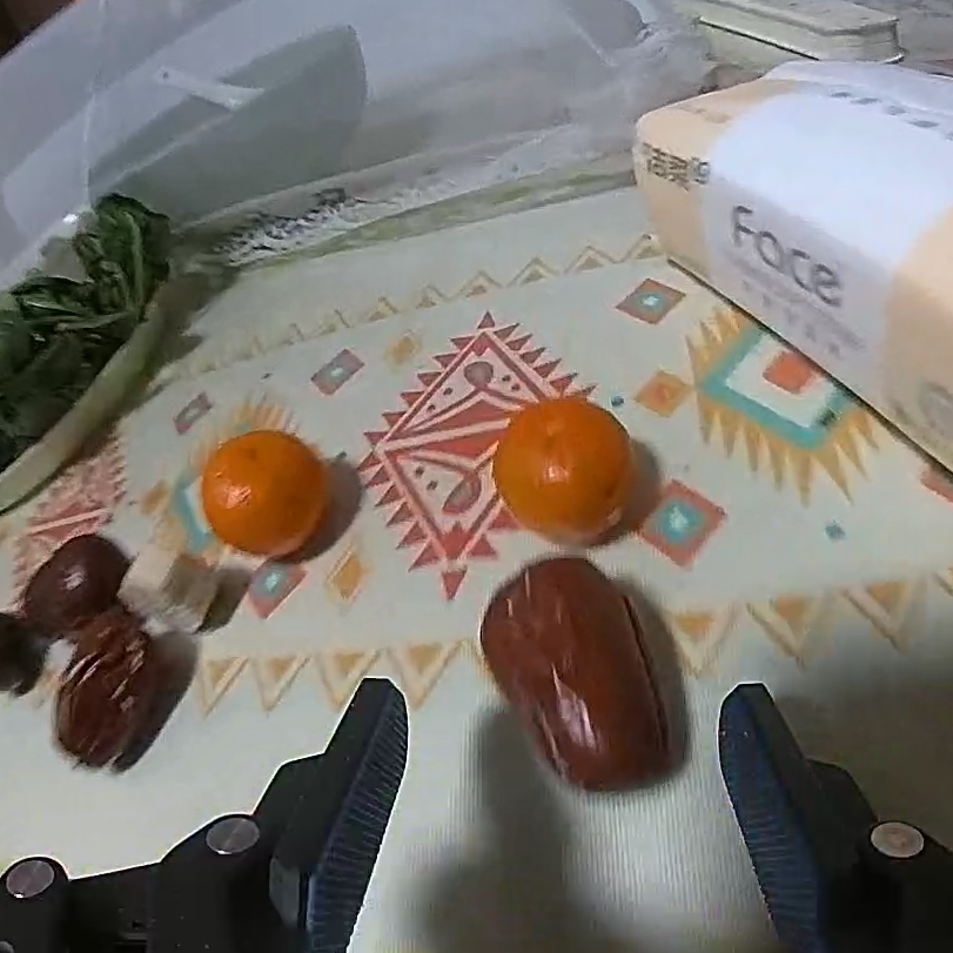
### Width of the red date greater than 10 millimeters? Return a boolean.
True

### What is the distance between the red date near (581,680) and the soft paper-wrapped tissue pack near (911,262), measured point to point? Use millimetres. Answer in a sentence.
It's about 103 millimeters.

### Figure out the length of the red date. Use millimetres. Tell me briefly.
Maybe 44 millimeters.

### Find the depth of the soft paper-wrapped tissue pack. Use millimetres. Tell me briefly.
Roughly 126 millimeters.

